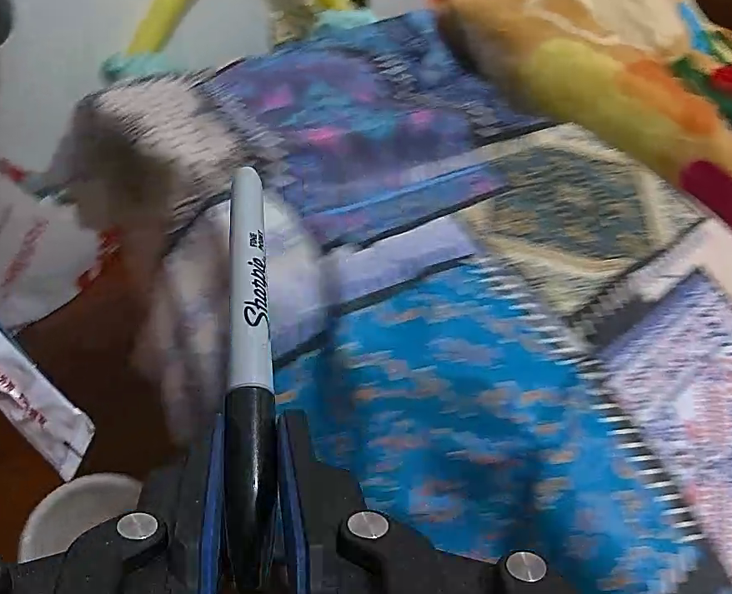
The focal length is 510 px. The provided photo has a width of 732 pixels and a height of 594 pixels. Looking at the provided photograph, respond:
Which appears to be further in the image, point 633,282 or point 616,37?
point 616,37

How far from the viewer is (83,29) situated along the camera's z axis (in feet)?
2.771

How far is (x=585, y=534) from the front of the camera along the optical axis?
9.35 inches

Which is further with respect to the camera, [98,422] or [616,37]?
[98,422]

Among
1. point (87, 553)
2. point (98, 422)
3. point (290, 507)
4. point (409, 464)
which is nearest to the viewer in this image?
point (87, 553)

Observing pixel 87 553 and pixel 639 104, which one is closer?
pixel 87 553

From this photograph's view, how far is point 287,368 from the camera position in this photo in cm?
32.2

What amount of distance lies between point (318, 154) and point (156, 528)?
13.05 inches

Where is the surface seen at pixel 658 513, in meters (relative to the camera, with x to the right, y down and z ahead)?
(0.174, 0.117, 0.240)

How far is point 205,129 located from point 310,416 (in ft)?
0.771

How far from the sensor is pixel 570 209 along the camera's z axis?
1.330ft

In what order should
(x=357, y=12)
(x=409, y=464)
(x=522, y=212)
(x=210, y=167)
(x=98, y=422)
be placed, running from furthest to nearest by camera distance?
(x=357, y=12)
(x=98, y=422)
(x=522, y=212)
(x=210, y=167)
(x=409, y=464)

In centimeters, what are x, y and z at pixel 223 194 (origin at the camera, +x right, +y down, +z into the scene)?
(-9.4, -7.0, 33.3)

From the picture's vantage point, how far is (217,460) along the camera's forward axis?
9.7cm

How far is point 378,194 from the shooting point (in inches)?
15.29

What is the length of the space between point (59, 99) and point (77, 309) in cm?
47.2

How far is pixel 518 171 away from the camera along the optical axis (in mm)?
435

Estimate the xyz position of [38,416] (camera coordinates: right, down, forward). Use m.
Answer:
(-0.112, 0.043, 0.149)

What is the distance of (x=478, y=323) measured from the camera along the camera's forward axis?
318 mm

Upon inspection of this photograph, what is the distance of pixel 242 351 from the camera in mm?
128

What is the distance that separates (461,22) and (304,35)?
0.689m

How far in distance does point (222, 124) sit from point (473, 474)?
0.313 metres

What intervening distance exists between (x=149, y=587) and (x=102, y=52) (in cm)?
114.4
